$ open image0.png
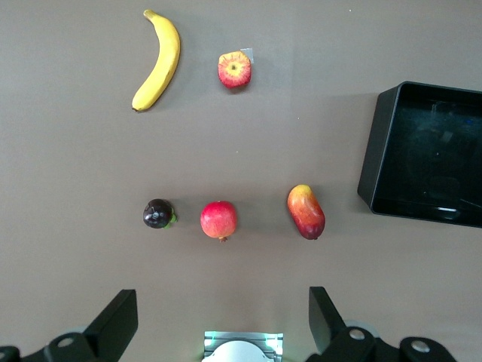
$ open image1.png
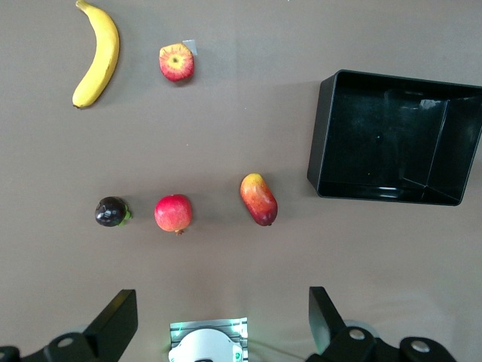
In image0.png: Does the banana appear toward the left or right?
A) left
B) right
A)
